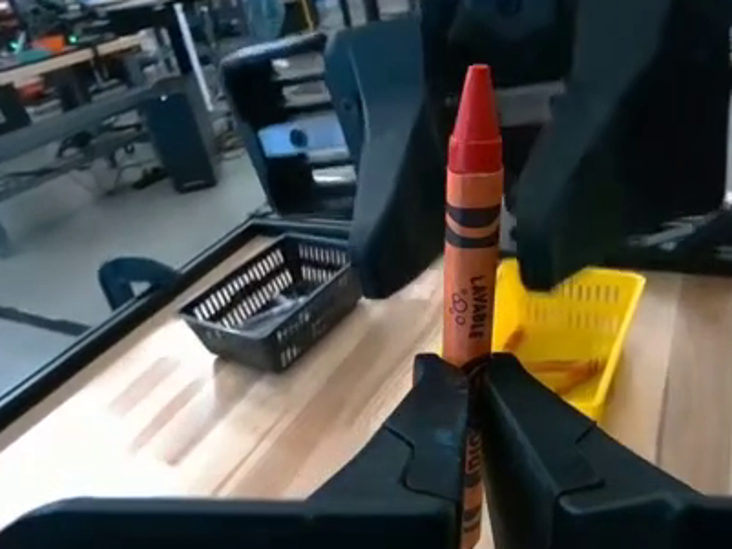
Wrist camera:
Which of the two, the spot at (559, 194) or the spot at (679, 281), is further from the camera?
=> The spot at (679, 281) is farther.
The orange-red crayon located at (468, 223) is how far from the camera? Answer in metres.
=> Its depth is about 0.091 metres.
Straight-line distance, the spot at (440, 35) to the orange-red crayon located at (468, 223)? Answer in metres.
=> Best guess: 0.088 metres.
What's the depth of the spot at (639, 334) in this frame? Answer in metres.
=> Roughly 0.458 metres.
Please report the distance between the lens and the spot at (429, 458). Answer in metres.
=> Somewhere near 0.065 metres.
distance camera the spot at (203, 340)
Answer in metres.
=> 0.533 metres.
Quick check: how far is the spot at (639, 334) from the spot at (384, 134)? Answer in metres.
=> It comes to 0.405 metres.
